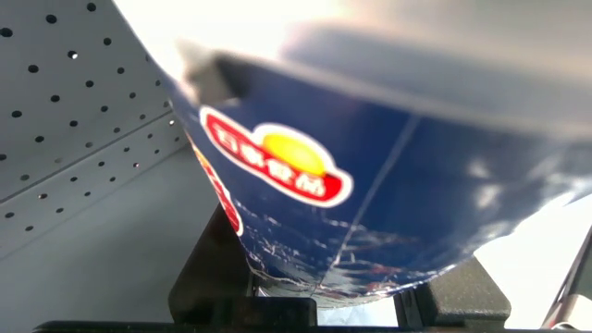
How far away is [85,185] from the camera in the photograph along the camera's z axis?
0.834 ft

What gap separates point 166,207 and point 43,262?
3.87 inches

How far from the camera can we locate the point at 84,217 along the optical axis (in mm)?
261

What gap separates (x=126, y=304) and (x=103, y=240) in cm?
6.1

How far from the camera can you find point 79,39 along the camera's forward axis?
0.646 feet

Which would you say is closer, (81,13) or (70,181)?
(81,13)

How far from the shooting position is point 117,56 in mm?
220

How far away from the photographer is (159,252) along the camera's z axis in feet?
0.836

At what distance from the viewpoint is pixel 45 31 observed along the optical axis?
183 mm

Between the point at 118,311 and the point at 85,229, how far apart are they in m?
0.078

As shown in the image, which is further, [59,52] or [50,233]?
[50,233]

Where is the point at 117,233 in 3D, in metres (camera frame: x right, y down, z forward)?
(-0.153, 0.054, 0.258)

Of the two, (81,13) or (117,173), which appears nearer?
(81,13)

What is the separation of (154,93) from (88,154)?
7.2 centimetres

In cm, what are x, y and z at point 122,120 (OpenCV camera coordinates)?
(-14.3, -4.1, 24.9)

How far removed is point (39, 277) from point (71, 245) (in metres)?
0.029

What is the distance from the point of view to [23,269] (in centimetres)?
23.1

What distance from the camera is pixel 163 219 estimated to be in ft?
0.891

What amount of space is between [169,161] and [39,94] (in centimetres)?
12.4

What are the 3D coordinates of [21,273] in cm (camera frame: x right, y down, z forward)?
(-21.0, 7.9, 22.9)

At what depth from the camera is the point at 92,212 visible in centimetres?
26.5
